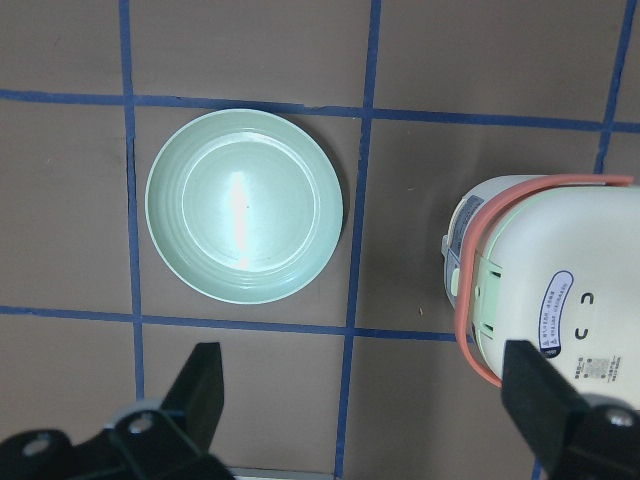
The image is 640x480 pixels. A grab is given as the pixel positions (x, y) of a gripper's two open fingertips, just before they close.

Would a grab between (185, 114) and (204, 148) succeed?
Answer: Yes

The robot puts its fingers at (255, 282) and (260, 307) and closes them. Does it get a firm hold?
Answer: Yes

